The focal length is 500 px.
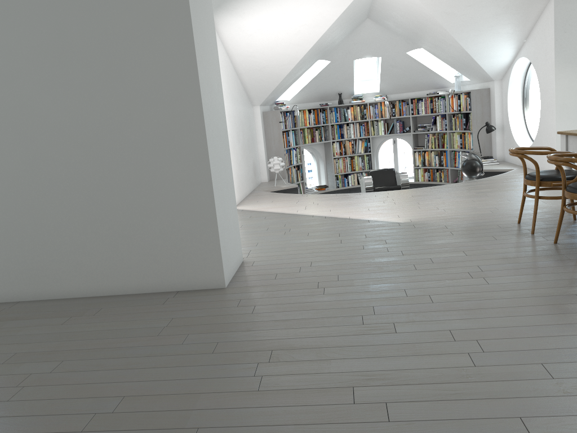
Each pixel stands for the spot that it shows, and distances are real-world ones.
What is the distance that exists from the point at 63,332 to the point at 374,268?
7.29 feet

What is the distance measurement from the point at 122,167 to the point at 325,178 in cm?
837

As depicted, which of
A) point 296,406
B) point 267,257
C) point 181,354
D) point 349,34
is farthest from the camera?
point 349,34

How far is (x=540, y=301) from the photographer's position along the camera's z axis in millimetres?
2928

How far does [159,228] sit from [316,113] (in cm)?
790

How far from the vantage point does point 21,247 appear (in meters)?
3.85

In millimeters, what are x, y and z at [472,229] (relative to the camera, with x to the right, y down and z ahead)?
(1730, 260, 4697)

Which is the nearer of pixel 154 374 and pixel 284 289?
pixel 154 374

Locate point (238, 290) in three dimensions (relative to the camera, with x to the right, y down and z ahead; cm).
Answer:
(-37, 65, 367)

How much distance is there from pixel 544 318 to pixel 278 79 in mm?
6653

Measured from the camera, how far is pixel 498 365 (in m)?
2.28

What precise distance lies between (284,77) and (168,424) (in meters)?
7.13

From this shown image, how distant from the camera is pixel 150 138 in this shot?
3600 mm

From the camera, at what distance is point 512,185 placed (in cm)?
670

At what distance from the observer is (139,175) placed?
144 inches

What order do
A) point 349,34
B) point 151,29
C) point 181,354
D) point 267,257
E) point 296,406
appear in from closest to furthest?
point 296,406, point 181,354, point 151,29, point 267,257, point 349,34

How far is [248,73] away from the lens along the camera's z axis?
8323 mm

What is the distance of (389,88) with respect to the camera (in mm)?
11297

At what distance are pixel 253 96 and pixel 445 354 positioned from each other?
7.39 meters

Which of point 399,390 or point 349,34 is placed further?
point 349,34

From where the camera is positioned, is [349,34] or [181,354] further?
[349,34]

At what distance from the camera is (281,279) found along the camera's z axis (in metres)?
3.80

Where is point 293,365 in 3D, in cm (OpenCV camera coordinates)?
(2, 81, 248)
